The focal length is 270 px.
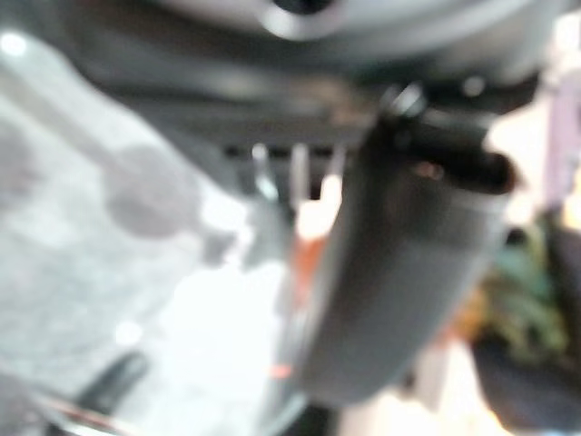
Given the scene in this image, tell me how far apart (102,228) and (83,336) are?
18.0 cm

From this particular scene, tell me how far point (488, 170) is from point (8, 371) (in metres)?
0.614

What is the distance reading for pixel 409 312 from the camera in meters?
0.074

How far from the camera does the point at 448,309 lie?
0.228 feet

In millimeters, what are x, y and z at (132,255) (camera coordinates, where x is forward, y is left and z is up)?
(502, 311, -49)

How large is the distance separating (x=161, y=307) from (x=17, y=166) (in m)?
0.317

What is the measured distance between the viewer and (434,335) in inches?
3.08

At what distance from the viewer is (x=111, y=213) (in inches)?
18.89

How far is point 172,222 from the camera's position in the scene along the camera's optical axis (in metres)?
0.557

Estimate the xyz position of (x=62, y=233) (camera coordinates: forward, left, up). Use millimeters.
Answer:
(435, 383, -8)

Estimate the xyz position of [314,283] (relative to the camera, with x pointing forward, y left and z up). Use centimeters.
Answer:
(9.0, -0.4, -1.8)

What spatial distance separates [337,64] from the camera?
0.045m

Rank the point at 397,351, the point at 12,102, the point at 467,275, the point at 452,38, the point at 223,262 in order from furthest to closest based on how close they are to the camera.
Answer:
the point at 223,262
the point at 12,102
the point at 397,351
the point at 467,275
the point at 452,38

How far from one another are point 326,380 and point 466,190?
0.305 feet

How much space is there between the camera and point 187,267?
0.577m

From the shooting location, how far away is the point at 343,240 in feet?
0.243

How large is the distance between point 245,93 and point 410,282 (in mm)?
55

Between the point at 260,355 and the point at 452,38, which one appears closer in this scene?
the point at 452,38

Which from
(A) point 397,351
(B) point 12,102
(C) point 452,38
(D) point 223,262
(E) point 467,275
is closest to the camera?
(C) point 452,38

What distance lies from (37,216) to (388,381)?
0.543m

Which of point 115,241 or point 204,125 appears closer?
point 204,125

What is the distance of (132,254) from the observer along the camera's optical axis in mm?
502

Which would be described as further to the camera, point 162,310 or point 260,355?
point 260,355
